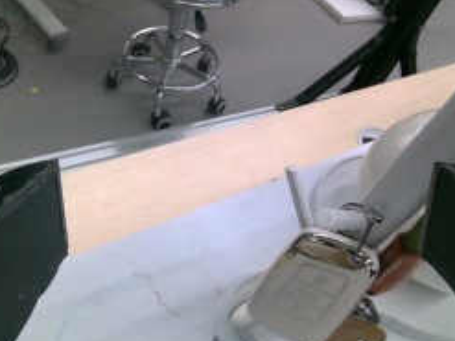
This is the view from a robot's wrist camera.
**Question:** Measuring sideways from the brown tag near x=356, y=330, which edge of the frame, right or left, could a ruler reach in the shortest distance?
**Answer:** right

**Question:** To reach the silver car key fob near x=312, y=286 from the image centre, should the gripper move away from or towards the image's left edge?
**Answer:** away from

